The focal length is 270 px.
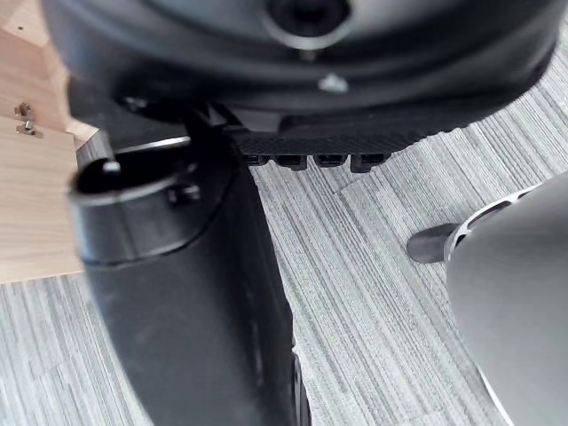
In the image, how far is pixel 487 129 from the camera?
1.738ft

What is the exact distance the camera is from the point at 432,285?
1.792 ft

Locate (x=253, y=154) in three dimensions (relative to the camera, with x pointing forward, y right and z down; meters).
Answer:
(0.081, -0.011, -0.018)

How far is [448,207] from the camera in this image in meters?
0.542

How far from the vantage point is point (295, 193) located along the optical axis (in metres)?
0.648

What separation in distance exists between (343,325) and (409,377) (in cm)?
16.1

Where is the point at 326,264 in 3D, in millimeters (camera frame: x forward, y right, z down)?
(619, 84, 110)

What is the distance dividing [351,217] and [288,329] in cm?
55.3

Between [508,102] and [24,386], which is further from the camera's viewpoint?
[24,386]

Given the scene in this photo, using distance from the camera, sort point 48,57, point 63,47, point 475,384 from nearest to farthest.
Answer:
point 63,47, point 475,384, point 48,57

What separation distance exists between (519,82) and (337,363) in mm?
659

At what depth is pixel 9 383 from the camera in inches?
41.01

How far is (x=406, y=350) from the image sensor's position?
22.02 inches

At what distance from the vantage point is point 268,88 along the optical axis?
0.149 ft

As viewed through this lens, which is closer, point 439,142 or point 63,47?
point 63,47

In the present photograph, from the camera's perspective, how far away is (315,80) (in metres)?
0.045

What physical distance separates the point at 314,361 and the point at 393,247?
0.318 metres

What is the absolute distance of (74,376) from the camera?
892mm

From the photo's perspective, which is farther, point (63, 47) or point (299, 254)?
point (299, 254)

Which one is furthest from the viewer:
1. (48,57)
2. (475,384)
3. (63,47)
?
(48,57)

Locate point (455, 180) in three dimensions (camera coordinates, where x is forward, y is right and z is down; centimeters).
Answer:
(54.1, 33.3, -7.2)

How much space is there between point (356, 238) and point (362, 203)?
78mm

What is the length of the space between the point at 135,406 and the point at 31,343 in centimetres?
55.3
